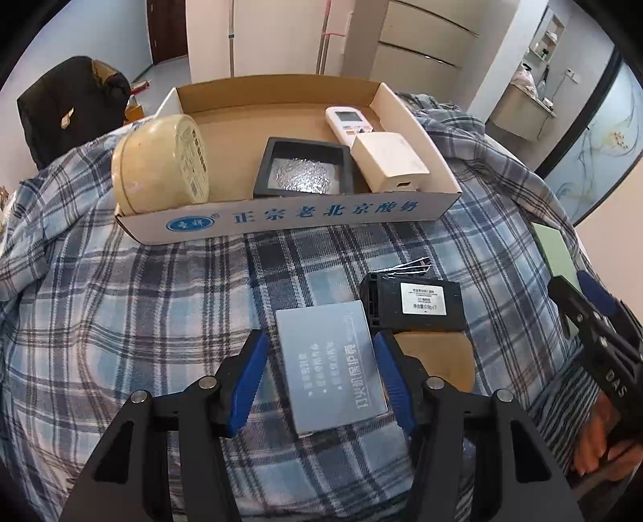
Range to the grey box near x=332, y=361? Use centimeters. Roughly is fine. Write numbers in words. Answer: Eleven centimetres
Depth comparison between pixel x=295, y=373 and pixel x=490, y=105: which is farther? Answer: Pixel x=490, y=105
For the cardboard tray near x=281, y=219 and pixel x=261, y=448, whose distance to the camera is larger? Answer: The cardboard tray near x=281, y=219
Now find how far pixel x=295, y=373 is from the grey box near x=332, y=361. Use centimeters. Roughly is fine. Write numbers in words. Answer: Two centimetres
is pixel x=228, y=287 closer than 19 centimetres to the camera
Yes or no? Answer: Yes
